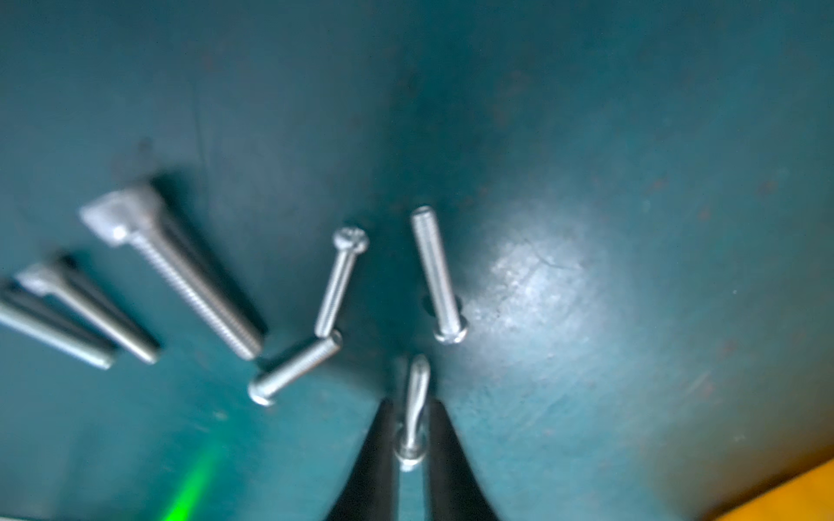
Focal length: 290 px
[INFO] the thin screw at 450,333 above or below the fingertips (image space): above
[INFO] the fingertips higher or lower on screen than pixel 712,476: higher
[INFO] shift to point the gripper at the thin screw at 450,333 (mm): right: 10; up: 33
